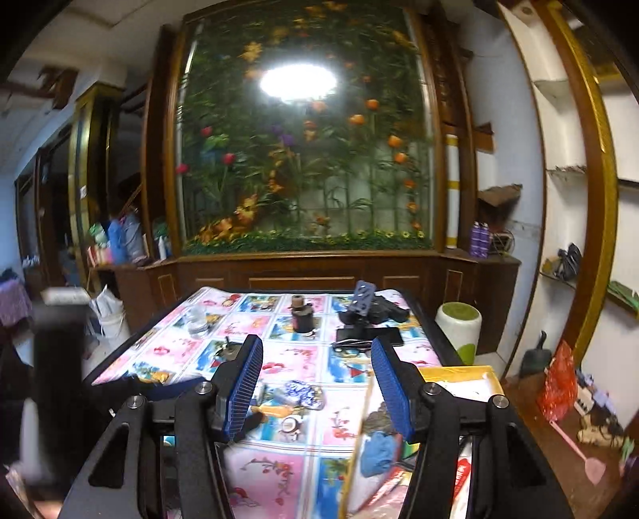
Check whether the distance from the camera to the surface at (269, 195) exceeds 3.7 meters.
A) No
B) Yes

A) No

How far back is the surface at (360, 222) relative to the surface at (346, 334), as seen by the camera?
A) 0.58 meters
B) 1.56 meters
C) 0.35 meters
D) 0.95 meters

D) 0.95 meters

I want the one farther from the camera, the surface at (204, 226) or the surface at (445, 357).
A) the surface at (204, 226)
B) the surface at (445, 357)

A) the surface at (204, 226)

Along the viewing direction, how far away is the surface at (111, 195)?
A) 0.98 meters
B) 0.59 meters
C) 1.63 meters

C) 1.63 meters

